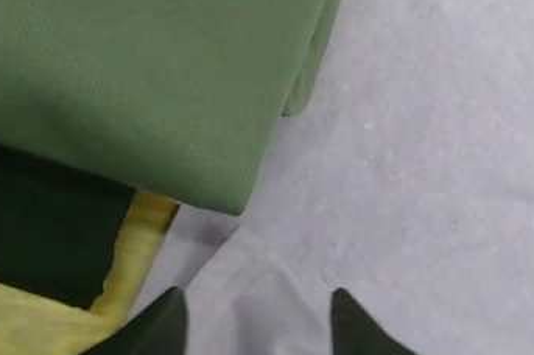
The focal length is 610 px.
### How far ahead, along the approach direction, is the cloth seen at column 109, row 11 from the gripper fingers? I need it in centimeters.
6.5 cm

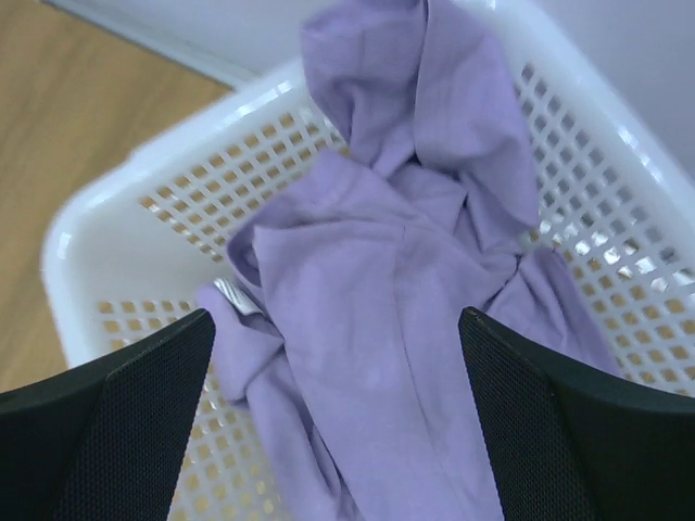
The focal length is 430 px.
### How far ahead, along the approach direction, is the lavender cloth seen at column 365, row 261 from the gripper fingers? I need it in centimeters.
7.4 cm

